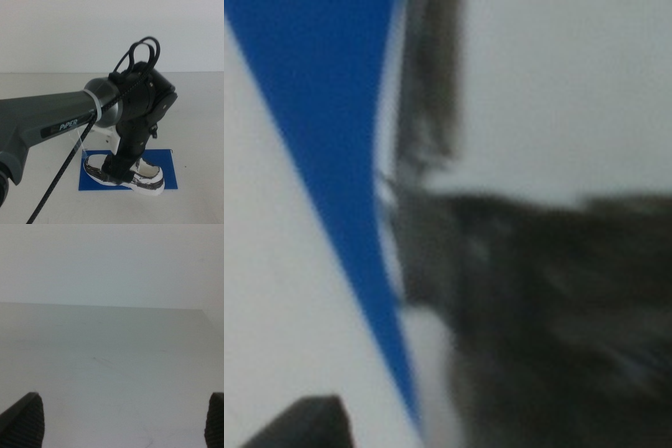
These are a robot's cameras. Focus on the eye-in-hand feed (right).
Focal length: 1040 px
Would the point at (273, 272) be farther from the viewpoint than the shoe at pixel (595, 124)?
yes
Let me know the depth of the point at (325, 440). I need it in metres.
0.110 m
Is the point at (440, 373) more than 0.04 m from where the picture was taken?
yes
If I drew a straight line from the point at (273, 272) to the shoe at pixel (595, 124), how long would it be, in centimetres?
5.6 cm
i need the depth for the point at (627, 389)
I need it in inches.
3.8 in
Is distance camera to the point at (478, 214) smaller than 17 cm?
yes
